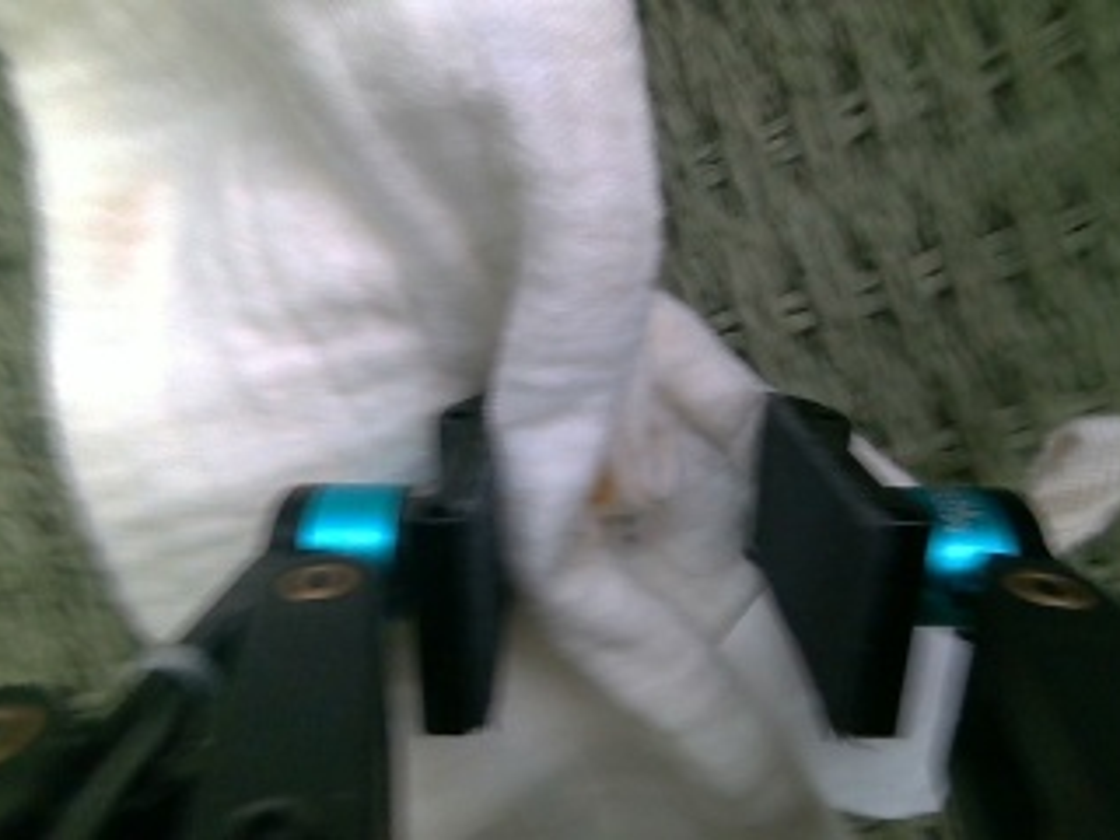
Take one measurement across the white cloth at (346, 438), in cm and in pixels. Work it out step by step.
Actual size ≈ 8.1 cm
Opposite edges: (91, 528), (691, 317)
Size in pixels = √((691 - 91)² + (528 - 317)²) = 636 px
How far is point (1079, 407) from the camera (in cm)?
10.7
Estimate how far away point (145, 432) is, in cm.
9.1
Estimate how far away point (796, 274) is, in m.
0.11
